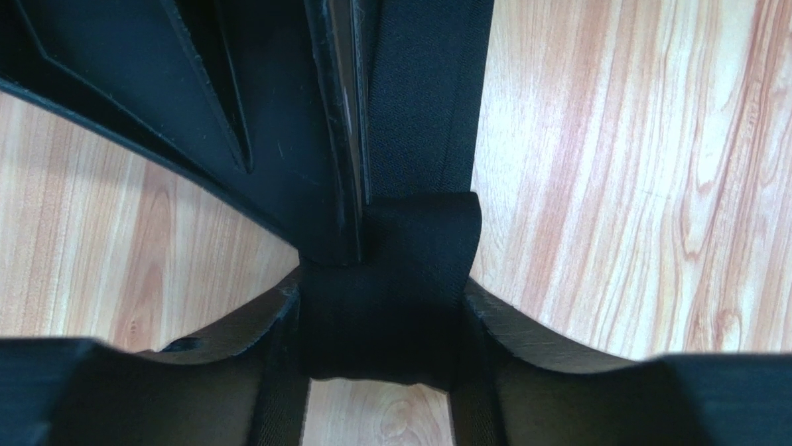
The sideways direction that takes the gripper away from the flat strip located at 429,88 is left.
Considering only the image's vertical axis, the way the small coil located at 390,267 lies from the flat strip located at 429,88 is down.
